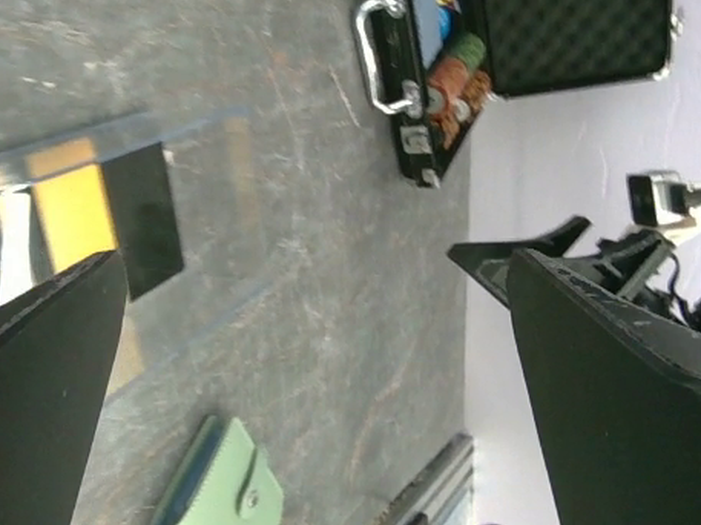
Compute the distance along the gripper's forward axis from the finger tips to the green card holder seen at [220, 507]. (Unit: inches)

The green card holder seen at [220, 507] is 0.8 inches ahead.

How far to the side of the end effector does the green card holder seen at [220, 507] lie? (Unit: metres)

About 0.059 metres to the left.

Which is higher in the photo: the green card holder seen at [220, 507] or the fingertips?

The fingertips are higher in the photo.

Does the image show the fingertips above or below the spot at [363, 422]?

The fingertips appear above the spot at [363, 422] in the image.

